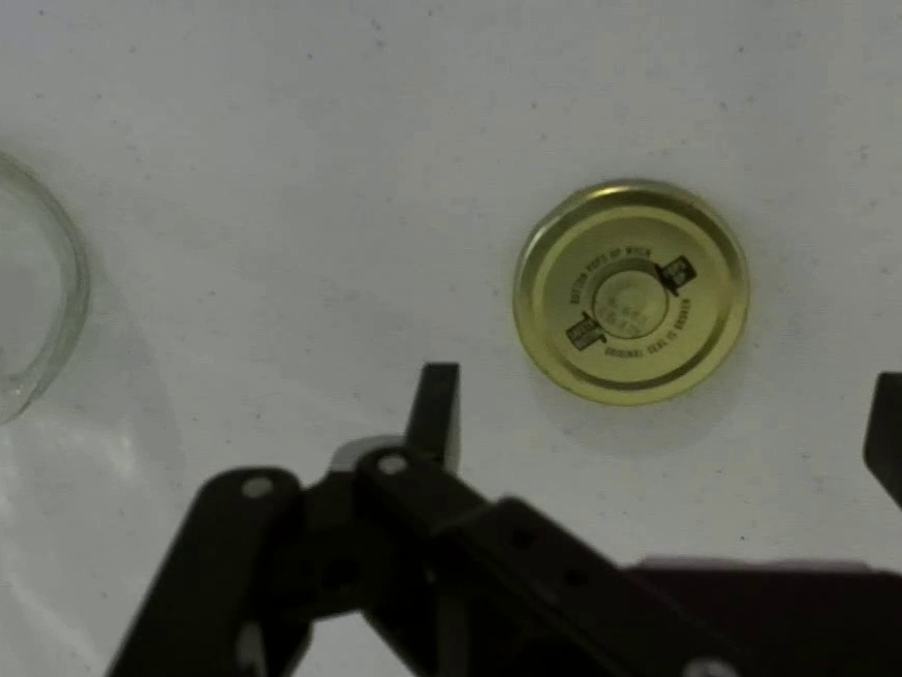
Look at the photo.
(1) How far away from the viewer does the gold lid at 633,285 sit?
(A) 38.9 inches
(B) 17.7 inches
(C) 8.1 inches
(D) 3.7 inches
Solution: (C)
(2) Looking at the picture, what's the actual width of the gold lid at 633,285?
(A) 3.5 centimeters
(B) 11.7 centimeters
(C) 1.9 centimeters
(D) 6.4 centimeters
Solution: (D)
